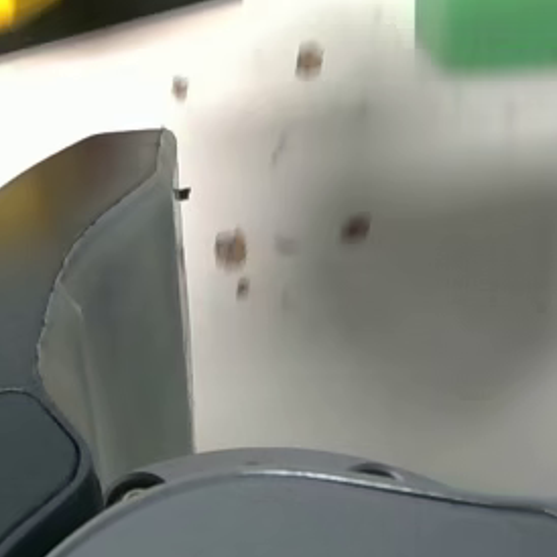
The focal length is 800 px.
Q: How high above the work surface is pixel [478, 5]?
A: 4.0 cm
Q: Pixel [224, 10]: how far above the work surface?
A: 0.0 cm
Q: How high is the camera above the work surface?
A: 23.1 cm
